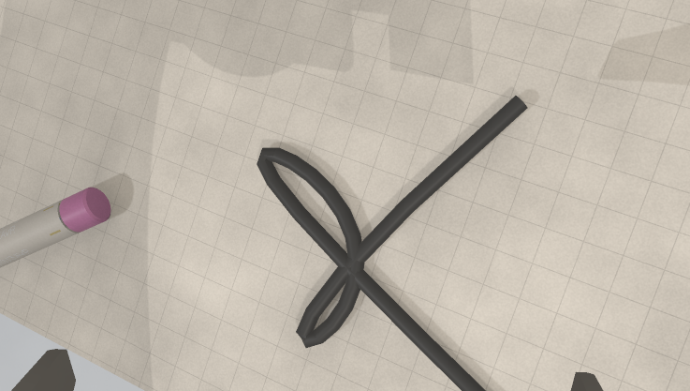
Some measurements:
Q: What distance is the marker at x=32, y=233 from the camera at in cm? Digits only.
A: 26.3
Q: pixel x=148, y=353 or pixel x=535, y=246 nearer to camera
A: pixel x=535, y=246
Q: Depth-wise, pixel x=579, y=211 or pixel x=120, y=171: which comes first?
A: pixel x=579, y=211
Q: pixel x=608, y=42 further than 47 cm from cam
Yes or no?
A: No
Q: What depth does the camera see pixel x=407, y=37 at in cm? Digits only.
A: 23.1
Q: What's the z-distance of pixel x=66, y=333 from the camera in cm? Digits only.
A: 27.6
